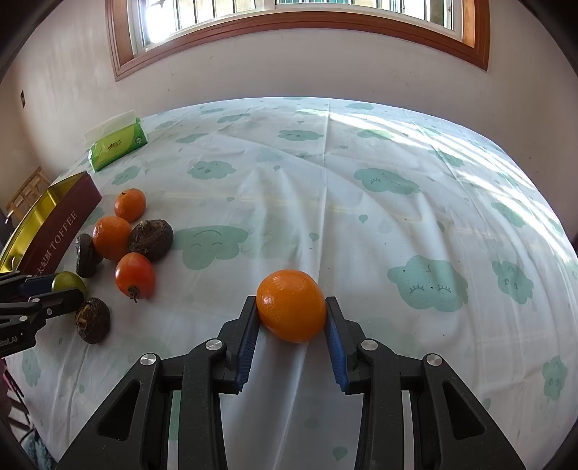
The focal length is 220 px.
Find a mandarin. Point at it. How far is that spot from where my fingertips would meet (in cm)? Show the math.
Where the fingertips would meet: at (291, 306), depth ≈ 12.9 cm
Mandarin: at (289, 299), depth ≈ 10.2 cm
Forward = object depth - fingertip depth = 10.2 - 12.9 = -2.7 cm
Right of the fingertips ≈ -0.1 cm
Down from the fingertips ≈ -1.1 cm
Straight-line distance = sqrt(forward^2 + right^2 + down^2) = sqrt((-2.7)^2 + (-0.1)^2 + (-1.1)^2) = 2.9 cm
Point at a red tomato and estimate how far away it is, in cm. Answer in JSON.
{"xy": [135, 276], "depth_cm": 12.0}
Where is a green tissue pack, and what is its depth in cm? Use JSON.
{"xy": [119, 136], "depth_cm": 30.2}
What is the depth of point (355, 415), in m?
0.086
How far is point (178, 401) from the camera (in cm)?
9.2
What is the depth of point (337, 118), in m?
0.346
